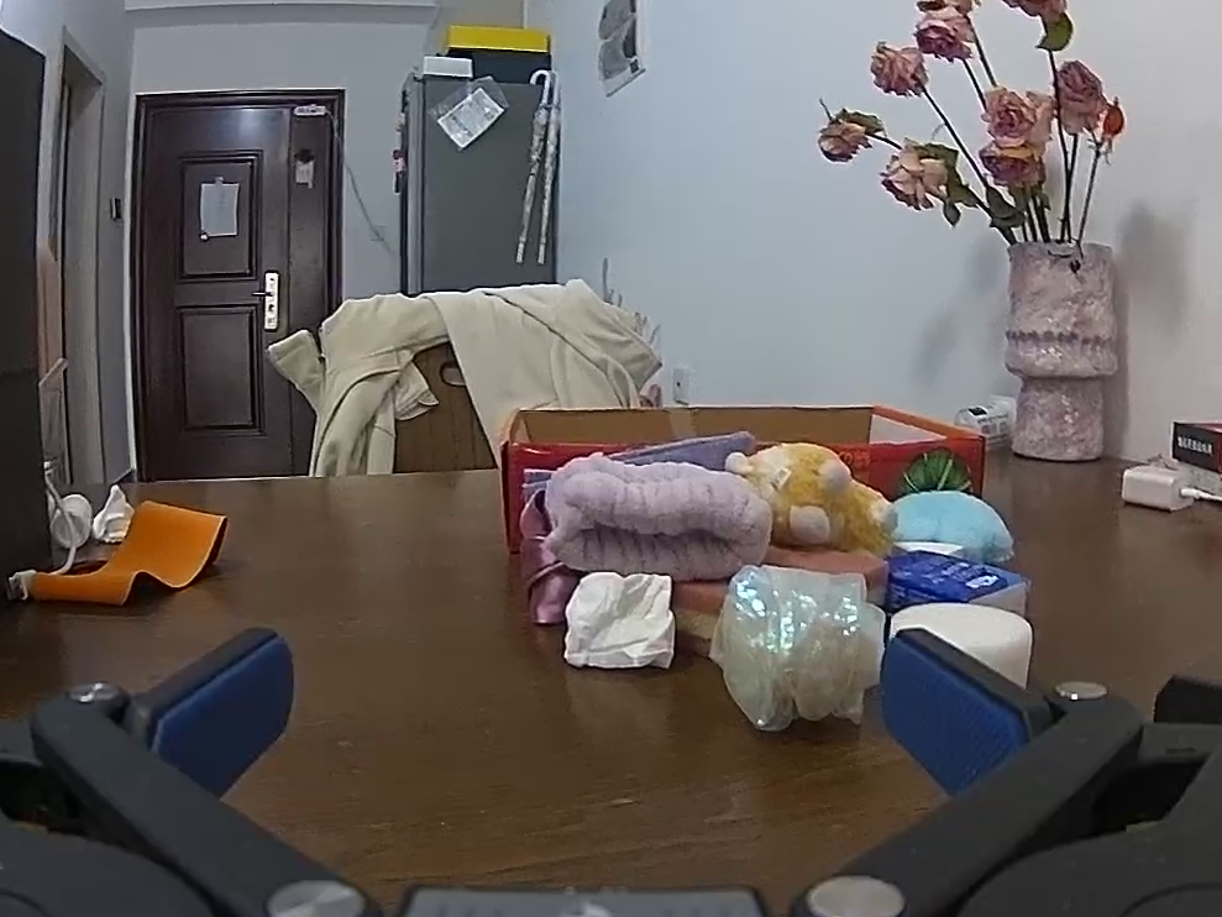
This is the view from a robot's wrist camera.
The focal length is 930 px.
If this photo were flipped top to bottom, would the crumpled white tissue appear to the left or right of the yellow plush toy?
Left
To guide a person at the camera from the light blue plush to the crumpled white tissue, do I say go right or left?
Left
